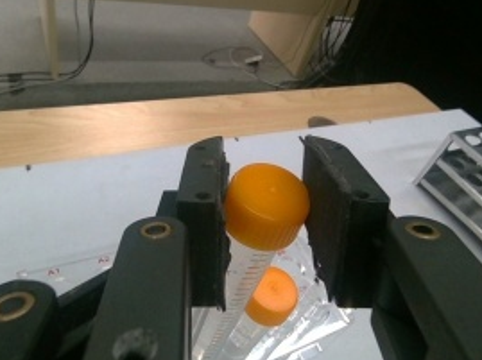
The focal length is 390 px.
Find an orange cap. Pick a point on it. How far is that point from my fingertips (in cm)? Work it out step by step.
Where the fingertips would meet: at (258, 171), depth ≈ 11.2 cm
Orange cap: at (269, 307), depth ≈ 14.6 cm
Ahead = object depth - fingertip depth = 14.6 - 11.2 = 3.4 cm
Right of the fingertips ≈ 0.7 cm
Down from the fingertips ≈ 5.1 cm
Distance = sqrt(ahead^2 + right^2 + down^2) = sqrt(3.4^2 + 0.7^2 + 5.1^2) = 6.2 cm
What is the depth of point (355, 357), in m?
0.268
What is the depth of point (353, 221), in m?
0.078
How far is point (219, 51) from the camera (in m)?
2.044
